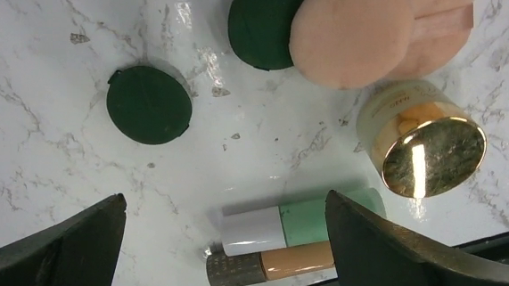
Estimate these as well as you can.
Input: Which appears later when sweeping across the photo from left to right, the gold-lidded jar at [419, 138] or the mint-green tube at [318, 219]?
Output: The gold-lidded jar.
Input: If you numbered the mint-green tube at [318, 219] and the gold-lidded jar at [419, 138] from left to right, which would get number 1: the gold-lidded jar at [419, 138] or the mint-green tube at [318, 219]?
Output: The mint-green tube.
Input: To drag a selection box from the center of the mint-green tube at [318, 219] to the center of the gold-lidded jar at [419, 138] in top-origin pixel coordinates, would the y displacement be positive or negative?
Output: Negative.
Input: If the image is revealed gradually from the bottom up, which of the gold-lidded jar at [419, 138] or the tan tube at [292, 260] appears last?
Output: The gold-lidded jar.
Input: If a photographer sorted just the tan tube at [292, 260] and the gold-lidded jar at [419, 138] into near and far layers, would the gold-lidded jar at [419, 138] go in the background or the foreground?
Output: The foreground.
